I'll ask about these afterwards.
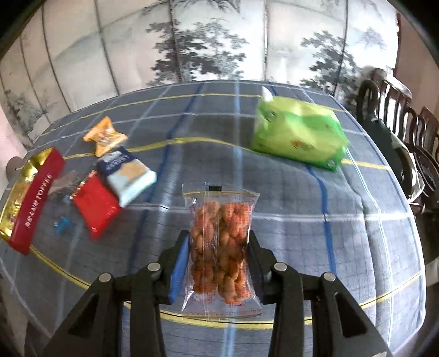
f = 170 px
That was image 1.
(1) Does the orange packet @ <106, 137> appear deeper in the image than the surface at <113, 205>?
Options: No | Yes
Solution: Yes
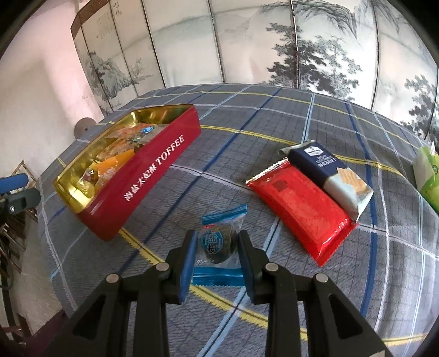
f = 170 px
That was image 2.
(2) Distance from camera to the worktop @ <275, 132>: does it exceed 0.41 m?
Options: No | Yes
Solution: No
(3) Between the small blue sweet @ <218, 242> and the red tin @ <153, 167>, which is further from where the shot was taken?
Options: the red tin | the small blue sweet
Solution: the red tin
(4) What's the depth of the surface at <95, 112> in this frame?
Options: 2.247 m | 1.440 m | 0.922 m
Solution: 2.247 m
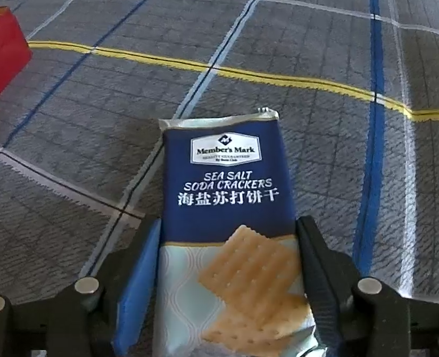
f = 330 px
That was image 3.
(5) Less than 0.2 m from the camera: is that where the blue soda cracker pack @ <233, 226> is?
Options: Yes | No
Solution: Yes
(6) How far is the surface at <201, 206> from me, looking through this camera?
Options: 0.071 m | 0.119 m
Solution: 0.119 m
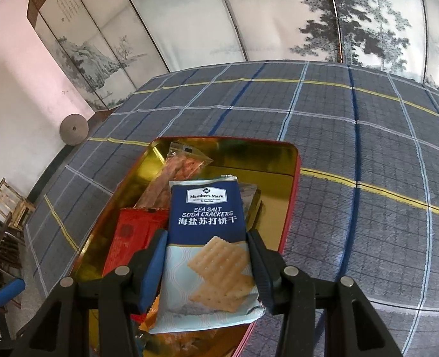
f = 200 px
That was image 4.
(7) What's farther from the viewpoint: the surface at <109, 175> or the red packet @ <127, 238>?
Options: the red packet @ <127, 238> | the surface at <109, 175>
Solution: the surface at <109, 175>
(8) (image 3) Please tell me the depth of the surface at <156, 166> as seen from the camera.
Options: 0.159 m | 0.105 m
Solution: 0.159 m
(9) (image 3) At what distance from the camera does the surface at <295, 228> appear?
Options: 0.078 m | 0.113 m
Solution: 0.113 m
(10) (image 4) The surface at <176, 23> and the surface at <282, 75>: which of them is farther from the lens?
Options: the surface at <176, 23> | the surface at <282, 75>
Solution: the surface at <176, 23>
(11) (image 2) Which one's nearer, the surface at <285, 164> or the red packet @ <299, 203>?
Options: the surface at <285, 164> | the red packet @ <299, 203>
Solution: the red packet @ <299, 203>
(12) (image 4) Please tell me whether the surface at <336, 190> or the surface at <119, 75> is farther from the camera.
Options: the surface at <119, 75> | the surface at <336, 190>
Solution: the surface at <119, 75>
